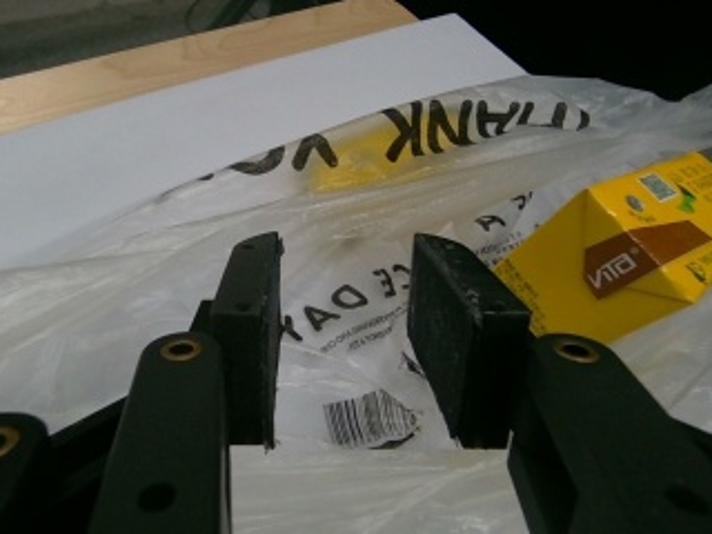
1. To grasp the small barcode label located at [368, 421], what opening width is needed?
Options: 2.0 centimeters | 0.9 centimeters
2.0 centimeters
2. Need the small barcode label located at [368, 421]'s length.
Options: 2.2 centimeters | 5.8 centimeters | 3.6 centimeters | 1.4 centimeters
3.6 centimeters
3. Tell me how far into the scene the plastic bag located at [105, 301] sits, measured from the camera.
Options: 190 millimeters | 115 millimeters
190 millimeters
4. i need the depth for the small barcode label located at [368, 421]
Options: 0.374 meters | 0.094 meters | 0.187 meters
0.187 meters
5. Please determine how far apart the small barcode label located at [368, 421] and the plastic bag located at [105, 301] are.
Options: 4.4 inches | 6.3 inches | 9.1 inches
4.4 inches
